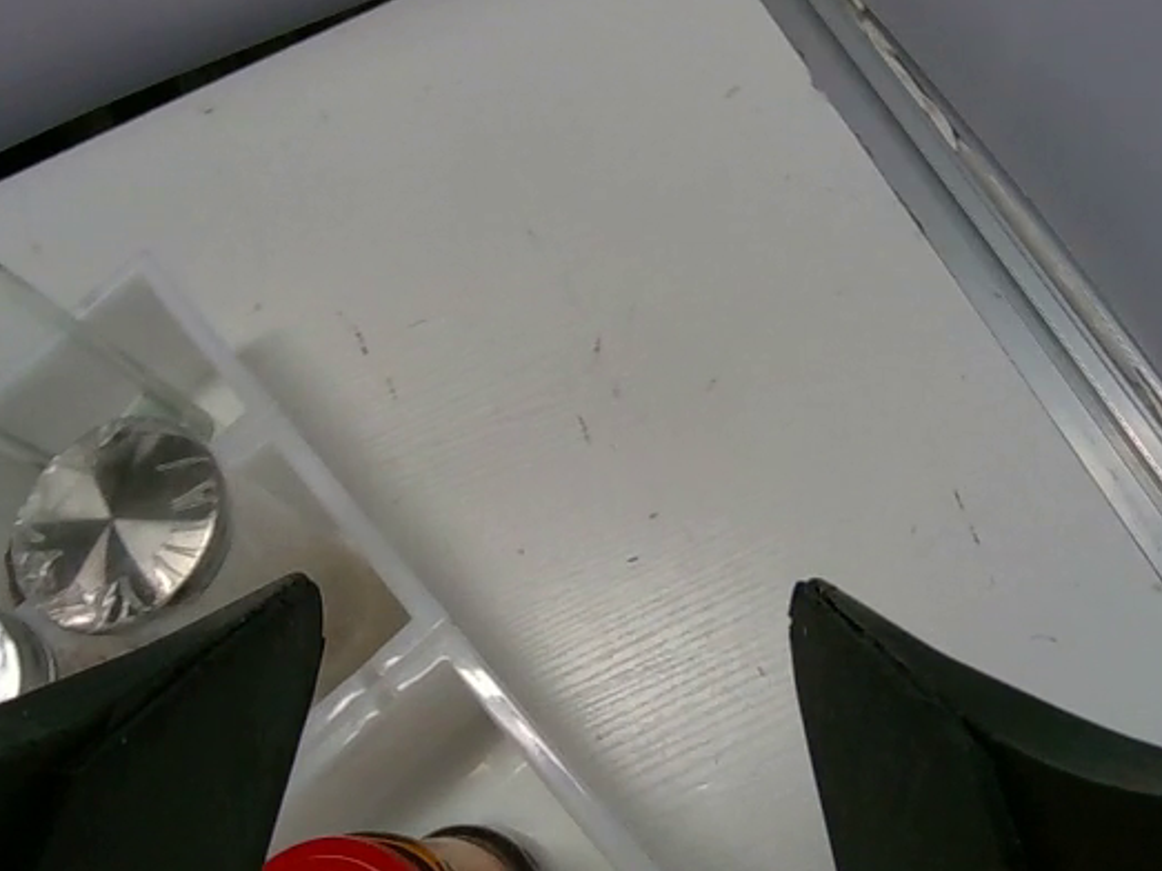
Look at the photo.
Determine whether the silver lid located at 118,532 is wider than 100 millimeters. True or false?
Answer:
False.
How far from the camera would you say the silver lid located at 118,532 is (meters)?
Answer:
0.257 meters.
